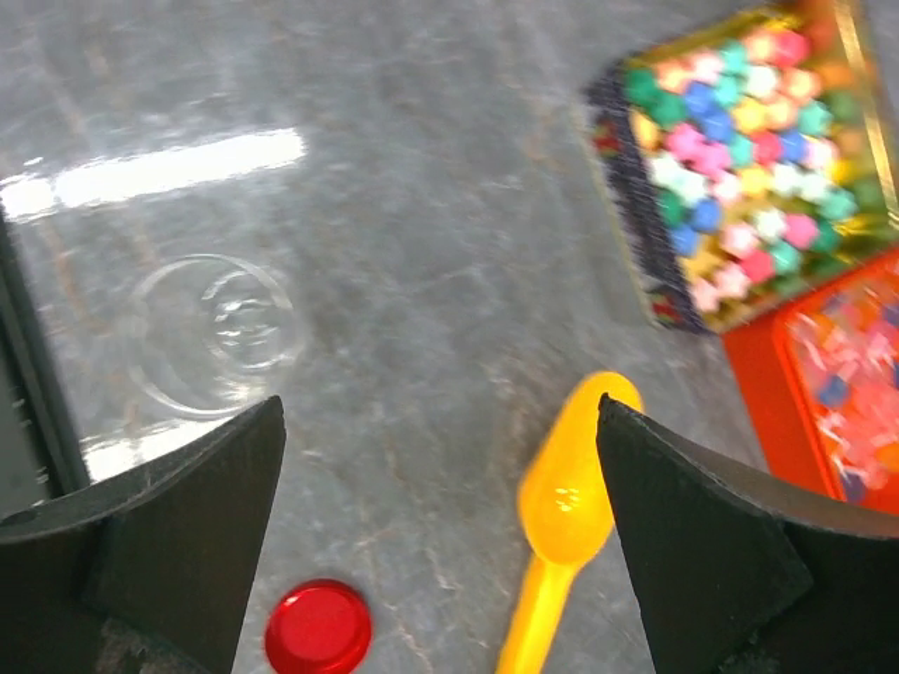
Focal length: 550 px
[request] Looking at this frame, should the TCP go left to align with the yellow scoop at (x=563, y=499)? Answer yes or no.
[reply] No.
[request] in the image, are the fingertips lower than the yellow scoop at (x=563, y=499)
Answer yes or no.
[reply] No.
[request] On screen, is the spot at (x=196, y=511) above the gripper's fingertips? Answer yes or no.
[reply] No.
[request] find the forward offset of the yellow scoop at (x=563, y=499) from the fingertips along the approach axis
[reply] 6.9 cm.
